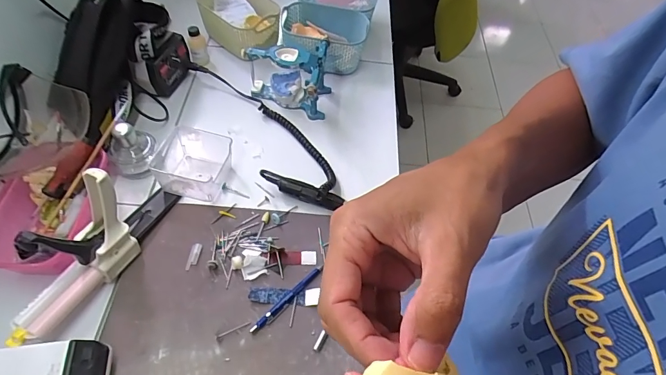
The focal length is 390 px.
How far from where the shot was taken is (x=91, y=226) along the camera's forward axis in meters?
0.497

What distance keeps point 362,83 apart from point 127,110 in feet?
1.430

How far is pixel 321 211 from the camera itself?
0.613m

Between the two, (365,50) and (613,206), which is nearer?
(613,206)

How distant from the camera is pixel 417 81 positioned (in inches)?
73.82

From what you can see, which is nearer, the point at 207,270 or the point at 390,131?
the point at 207,270

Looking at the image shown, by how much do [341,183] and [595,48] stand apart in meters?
0.420

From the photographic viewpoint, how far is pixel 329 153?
670 mm

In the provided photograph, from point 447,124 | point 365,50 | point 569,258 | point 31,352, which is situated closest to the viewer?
point 569,258

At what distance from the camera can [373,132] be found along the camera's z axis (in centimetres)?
71.7

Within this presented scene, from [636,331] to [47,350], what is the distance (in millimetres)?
513

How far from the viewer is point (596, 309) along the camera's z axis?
0.190 m

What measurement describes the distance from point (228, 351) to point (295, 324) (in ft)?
0.290

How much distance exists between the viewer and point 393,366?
14.5 cm

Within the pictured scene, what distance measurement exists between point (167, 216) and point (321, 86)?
378 millimetres

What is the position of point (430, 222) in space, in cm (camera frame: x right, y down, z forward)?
(4.5, 1.6, 18.0)

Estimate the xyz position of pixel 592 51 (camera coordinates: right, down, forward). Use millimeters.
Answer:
(205, -107, 306)

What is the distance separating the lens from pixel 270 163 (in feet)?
2.171

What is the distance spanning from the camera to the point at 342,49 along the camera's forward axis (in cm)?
75.9

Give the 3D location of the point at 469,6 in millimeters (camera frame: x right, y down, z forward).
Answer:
(500, -663, 1426)

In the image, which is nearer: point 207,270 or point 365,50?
point 207,270

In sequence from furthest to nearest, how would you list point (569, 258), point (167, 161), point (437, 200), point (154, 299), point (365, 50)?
point (365, 50) > point (167, 161) > point (154, 299) > point (569, 258) > point (437, 200)

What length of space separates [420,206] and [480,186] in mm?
32
